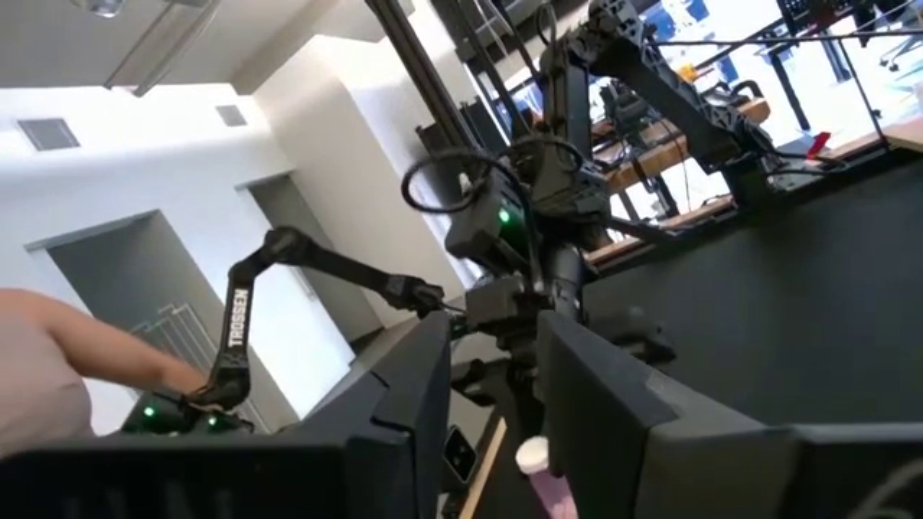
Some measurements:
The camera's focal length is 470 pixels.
Q: side-to-side offset of the small pink bottle at (550,485) from fingertips
A: 5.3 cm to the right
Q: side-to-side offset of the white cap at (534,449) from fingertips
A: 4.2 cm to the right
Q: What is the depth gap between the gripper fingertips and the white cap at (534,449), along the approach direction only?
A: 16.8 cm
Q: Given the wrist camera frame, should the end effector be moved up or down to point directly at the white cap at (534,449)?
A: Down
Q: If we only count the gripper's forward direction, how far is the small pink bottle at (550,485) from the fingertips?
A: 15.5 cm
